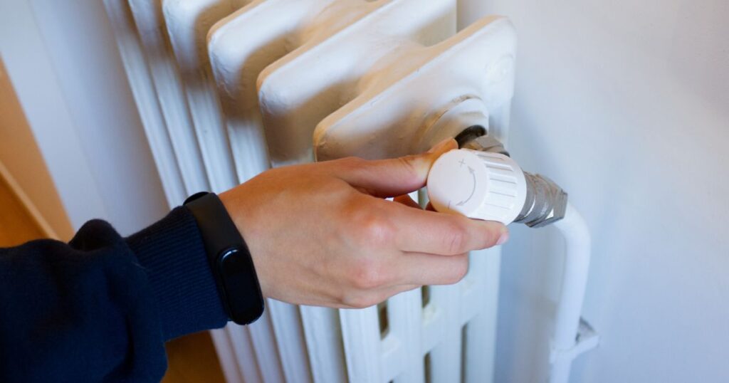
**From this vantage point, how far off is the black fitness tracker at (228, 258), in millimeters? Number only.**
589

**In this picture, how far from the camera is the valve adjustment dial at (478, 185), in millimeters? Number only.**
541

**Camera-to-sweater cuff at (179, 275) range, in millimeters? Number only.**
593

**Estimate the distance from the camera to the metal pipe fitting at (537, 185). Report lengths in millimeters. Number only.**
588

**Estimate the distance from the camera to the spot at (348, 176). Report lengths in millimeters. Number only.**
577

**How far does the camera sit from the spot at (361, 231), in millimeters? Number only.**
555

**what depth is the spot at (190, 272) at
Report lengths in millimeters. Number only.**
596

